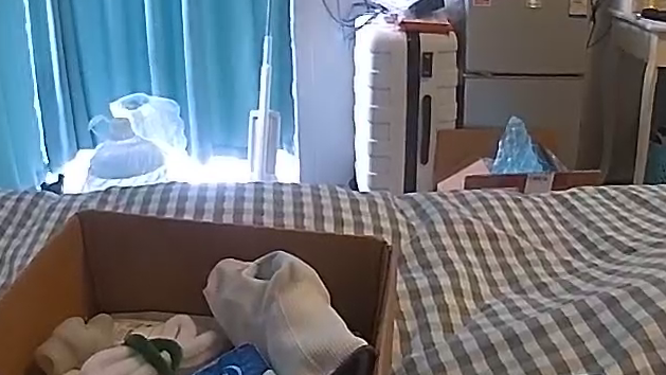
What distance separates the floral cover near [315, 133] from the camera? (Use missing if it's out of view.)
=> missing
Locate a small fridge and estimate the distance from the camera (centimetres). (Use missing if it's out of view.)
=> [519, 67], 184.3 cm
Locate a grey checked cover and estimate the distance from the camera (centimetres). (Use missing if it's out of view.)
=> [549, 321], 42.0 cm
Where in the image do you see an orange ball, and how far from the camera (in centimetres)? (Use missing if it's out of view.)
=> missing
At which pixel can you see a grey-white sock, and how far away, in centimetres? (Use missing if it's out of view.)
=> [286, 309], 35.9 cm
